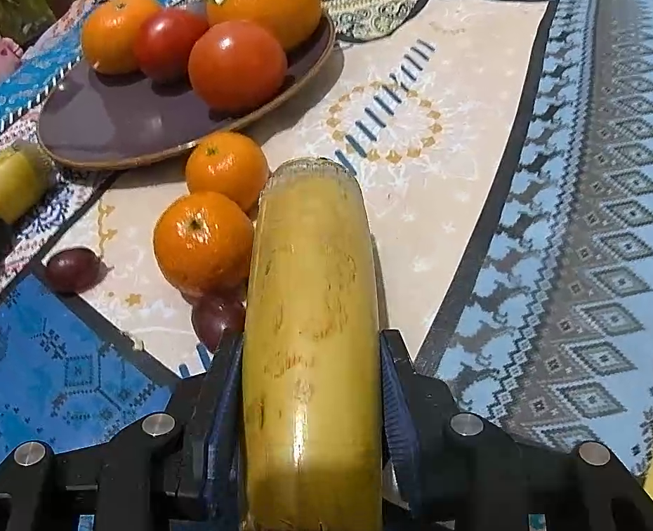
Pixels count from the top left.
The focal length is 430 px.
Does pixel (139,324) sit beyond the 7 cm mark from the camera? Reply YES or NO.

YES

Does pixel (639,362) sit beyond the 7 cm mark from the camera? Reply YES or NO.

YES

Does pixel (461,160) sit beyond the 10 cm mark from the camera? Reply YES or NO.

YES

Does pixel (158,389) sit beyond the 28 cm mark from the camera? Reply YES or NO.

NO

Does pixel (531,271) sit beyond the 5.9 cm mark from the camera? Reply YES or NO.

YES

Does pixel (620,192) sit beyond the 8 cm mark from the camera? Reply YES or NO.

YES

